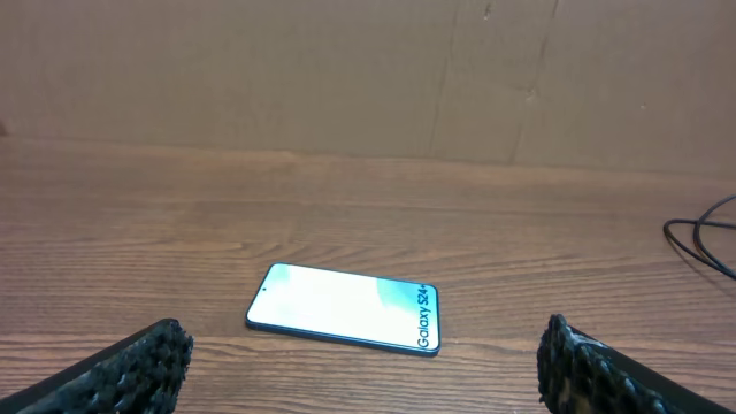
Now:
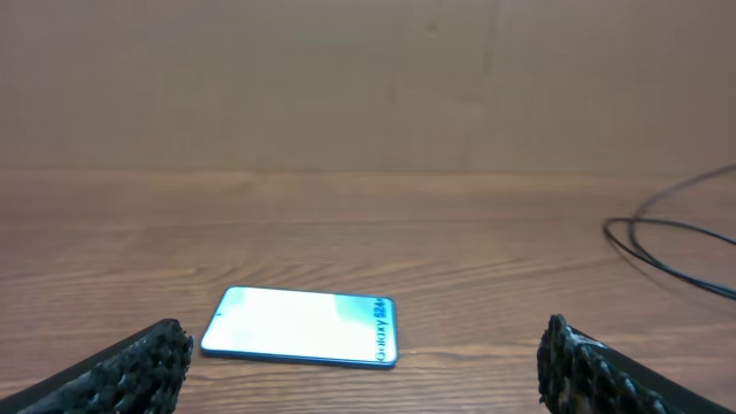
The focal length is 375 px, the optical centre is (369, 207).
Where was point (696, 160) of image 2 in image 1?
out of view
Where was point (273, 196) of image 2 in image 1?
[316, 177]
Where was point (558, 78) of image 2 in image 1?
[622, 66]
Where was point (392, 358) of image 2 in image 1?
[435, 346]
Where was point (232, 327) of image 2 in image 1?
[276, 302]
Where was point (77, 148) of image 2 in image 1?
[134, 123]
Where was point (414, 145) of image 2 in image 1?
[461, 132]
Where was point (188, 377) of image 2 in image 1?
[233, 347]
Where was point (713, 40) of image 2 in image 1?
out of view
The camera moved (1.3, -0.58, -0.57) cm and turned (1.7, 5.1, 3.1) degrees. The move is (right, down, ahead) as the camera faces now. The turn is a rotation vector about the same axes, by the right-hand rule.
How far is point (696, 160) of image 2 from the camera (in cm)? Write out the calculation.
Match in image 1: out of view, so can't triangulate
Estimated depth ≈ 74.9 cm
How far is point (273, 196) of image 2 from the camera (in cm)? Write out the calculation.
Match in image 1: (316, 177)
Lens distortion: small
With the camera's turn undone = (316, 177) rotated by (-1.7, -5.1, -3.1) degrees = (280, 192)
Disparity in x = 280 − 273 = 7 px, too small to triangulate
Estimated depth ≈ 53.8 cm
